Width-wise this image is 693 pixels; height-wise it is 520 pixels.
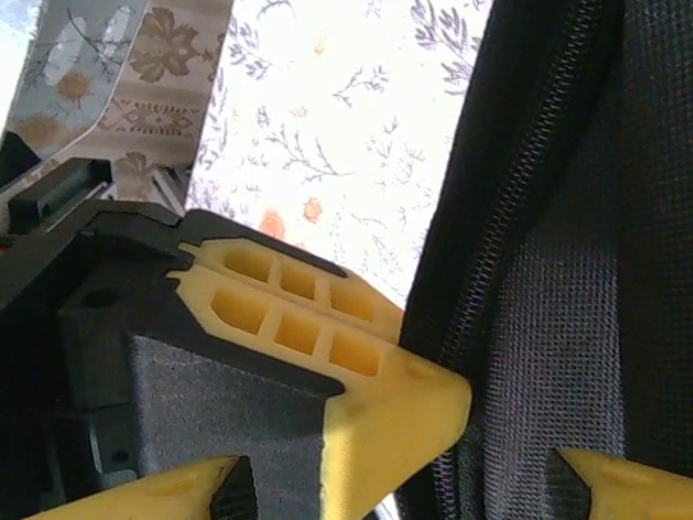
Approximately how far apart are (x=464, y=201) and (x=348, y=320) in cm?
3.6

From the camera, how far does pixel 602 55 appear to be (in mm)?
105

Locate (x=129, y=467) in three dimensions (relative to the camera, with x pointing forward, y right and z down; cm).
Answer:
(11.1, -3.9, 3.8)

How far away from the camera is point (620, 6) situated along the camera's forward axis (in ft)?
0.33

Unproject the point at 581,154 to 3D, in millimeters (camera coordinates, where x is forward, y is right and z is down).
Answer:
(111, 45, -20)

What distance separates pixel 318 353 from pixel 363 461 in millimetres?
21

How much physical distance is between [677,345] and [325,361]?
60 mm

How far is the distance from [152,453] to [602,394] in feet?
0.27

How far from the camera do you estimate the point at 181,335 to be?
4.02 inches

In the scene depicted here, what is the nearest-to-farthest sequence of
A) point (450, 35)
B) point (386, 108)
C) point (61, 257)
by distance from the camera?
point (61, 257) < point (450, 35) < point (386, 108)

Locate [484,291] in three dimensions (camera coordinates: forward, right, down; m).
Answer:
(0.120, 0.028, 0.006)

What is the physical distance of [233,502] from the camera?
8.5cm

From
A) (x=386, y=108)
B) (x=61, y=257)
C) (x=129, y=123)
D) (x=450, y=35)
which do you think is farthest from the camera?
(x=129, y=123)

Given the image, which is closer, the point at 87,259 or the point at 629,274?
the point at 629,274

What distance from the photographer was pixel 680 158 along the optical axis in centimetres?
8.9

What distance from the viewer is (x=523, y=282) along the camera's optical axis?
11.8cm

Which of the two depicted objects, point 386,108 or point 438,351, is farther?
point 386,108

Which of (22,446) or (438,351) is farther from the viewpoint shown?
(438,351)

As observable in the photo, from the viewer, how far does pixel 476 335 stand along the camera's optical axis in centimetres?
12.3

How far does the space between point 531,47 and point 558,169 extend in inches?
0.92

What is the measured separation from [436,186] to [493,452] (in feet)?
0.66

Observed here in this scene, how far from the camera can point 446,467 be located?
0.13 m

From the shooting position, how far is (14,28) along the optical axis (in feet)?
0.28
